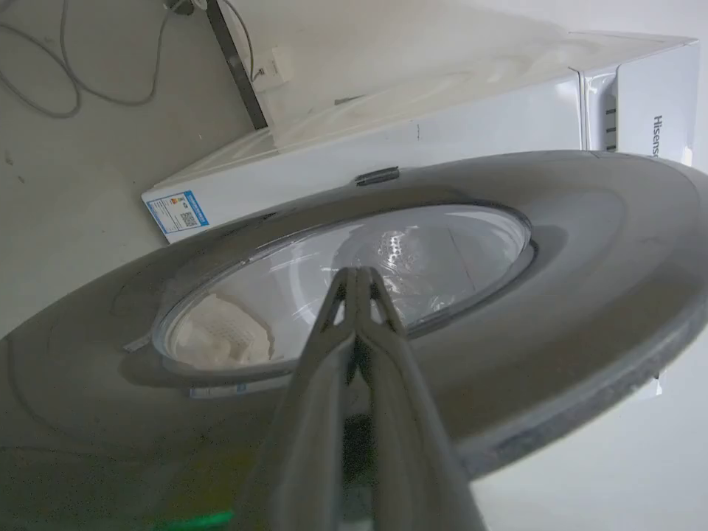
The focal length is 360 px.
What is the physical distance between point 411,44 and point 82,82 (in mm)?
696

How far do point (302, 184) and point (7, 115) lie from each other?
42.5cm

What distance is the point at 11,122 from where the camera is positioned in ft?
1.626

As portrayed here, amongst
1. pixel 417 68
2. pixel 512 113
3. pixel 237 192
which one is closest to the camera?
pixel 512 113

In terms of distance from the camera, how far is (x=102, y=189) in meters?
0.610

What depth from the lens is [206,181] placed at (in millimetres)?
648

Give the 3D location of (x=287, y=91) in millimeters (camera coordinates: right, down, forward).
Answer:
(-185, -488, 1001)

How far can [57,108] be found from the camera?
0.553 meters

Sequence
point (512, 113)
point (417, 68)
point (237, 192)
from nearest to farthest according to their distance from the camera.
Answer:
point (512, 113)
point (237, 192)
point (417, 68)

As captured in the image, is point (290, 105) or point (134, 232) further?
point (290, 105)

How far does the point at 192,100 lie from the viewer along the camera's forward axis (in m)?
0.811

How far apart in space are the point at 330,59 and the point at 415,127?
0.539m

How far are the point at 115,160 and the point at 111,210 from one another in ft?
0.303

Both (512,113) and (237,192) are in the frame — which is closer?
(512,113)

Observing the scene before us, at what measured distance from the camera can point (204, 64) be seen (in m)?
0.858

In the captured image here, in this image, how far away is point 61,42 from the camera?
56.3cm

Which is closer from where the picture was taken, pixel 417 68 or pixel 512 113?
pixel 512 113

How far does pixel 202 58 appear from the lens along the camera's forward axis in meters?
0.851

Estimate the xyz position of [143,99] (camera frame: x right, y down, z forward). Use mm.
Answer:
(-412, -323, 698)

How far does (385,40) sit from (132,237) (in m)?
0.736

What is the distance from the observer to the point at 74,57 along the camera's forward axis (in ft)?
1.911

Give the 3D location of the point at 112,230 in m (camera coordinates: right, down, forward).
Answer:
(-0.413, -0.059, 0.619)

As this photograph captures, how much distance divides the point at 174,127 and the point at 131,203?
0.207 meters
